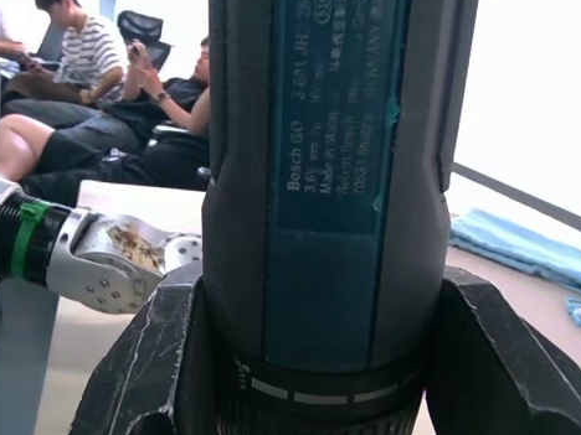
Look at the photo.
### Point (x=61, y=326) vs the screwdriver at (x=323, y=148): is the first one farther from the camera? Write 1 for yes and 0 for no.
1

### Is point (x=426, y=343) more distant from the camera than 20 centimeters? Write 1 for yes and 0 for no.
0

